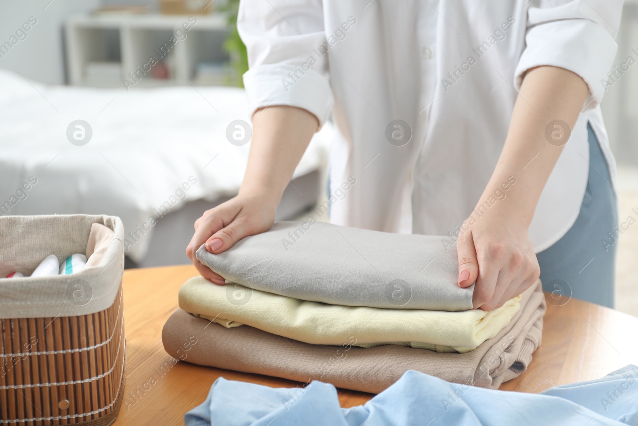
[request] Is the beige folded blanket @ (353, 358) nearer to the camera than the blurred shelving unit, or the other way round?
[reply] That's the beige folded blanket.
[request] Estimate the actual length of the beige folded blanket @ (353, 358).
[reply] It measures roughly 37.3 centimeters.
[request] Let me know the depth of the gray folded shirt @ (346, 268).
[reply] Around 91.0 centimeters.
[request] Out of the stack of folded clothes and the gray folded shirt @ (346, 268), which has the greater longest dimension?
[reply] The stack of folded clothes is physically larger.
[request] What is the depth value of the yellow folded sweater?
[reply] Approximately 89.0 centimeters.
